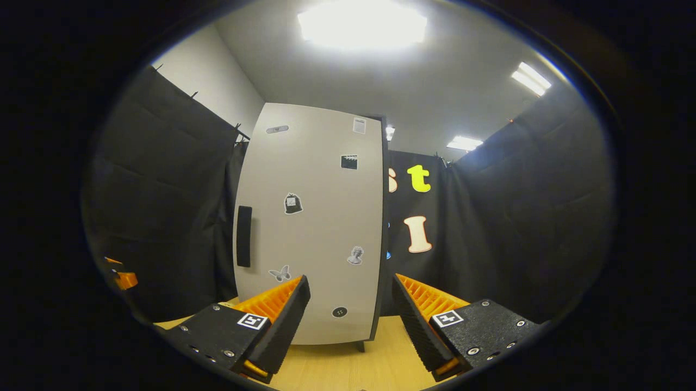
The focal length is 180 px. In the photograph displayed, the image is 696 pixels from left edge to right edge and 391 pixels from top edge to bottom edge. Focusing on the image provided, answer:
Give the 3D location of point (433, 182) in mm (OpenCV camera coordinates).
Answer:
(651, -146, 1212)

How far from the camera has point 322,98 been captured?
2.144m

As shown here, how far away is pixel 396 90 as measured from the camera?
5.986ft

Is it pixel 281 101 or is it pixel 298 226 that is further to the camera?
pixel 281 101

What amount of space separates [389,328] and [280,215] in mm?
708

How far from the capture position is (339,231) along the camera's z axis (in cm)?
38.8

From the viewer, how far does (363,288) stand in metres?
0.370

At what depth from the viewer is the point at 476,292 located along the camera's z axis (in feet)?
2.001

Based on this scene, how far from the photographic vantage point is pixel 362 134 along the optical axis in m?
0.454

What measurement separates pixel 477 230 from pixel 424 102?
83.04 inches

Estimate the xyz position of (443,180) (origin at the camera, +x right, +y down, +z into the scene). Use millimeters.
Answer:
(748, -170, 1217)

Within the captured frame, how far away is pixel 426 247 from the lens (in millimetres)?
974

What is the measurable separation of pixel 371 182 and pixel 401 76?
2067mm

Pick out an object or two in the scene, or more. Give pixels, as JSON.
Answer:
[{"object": "black handle", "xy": [244, 236]}]

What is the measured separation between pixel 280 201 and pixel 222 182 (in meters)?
0.952

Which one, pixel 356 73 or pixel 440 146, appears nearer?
pixel 356 73

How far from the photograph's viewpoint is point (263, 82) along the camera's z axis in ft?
5.456

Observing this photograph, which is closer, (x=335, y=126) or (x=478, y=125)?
(x=335, y=126)
